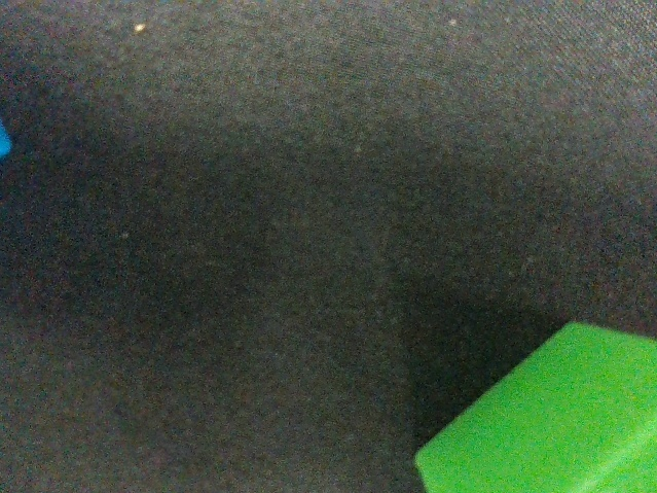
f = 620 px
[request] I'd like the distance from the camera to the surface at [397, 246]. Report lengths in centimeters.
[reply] 9.3 centimeters from the camera.
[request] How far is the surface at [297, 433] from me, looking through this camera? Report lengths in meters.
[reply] The surface at [297, 433] sits about 0.094 meters away.
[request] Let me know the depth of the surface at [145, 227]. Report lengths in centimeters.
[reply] About 9.4 centimeters.
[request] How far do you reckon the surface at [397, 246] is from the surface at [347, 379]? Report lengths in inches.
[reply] Just about 0.8 inches.
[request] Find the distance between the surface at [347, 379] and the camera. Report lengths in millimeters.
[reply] Roughly 93 millimeters.
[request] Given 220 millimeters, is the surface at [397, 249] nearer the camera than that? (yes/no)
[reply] yes
